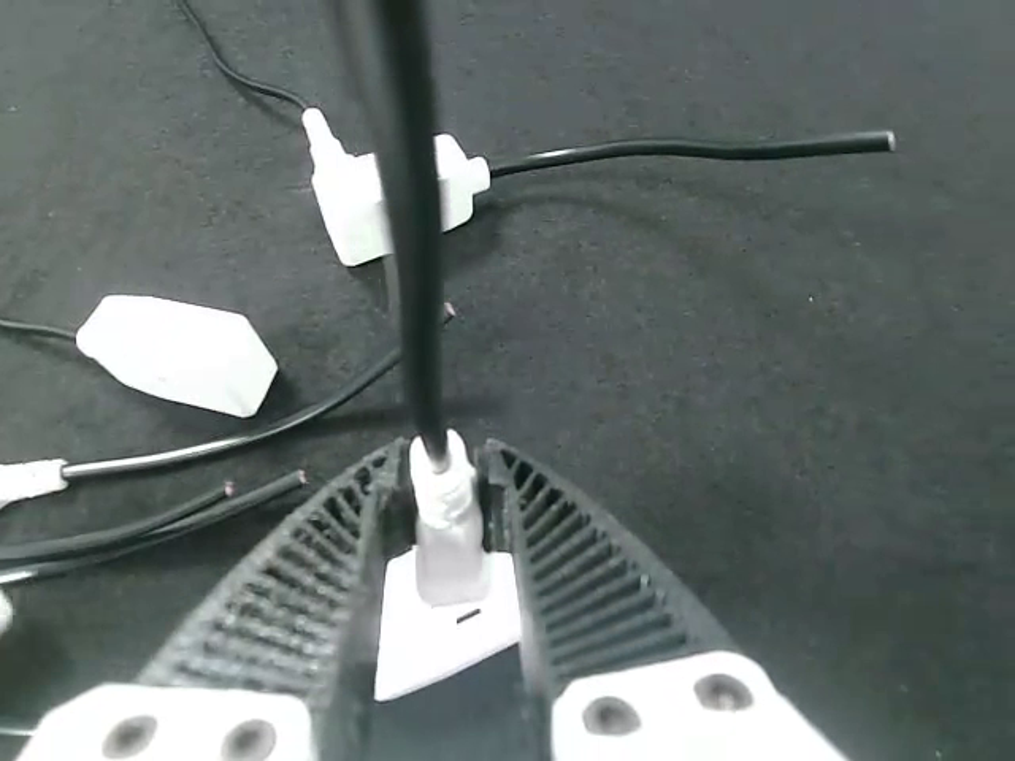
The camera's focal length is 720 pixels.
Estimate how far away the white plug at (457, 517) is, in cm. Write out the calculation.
Actual size ≈ 1.1 cm
Edges: (418, 519), (481, 516)
Size in the image = sqrt((481 - 418)^2 + (519 - 516)^2) = 63 px
Distance from the camera = focal length * actual size / size in the image = 720 * 1.1 / 63 = 12.6 cm
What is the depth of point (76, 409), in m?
0.223
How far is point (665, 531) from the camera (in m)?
0.194
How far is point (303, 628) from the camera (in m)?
0.087
